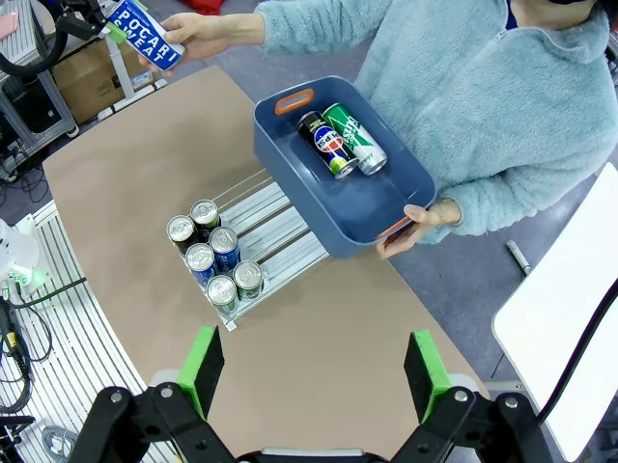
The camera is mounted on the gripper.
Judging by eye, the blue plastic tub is 58.0 cm from the camera.
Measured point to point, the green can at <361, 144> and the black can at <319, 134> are 7.3 cm apart.
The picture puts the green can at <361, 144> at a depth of 56.5 cm.
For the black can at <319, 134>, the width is 4.7 cm.
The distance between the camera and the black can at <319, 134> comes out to 55.9 cm.
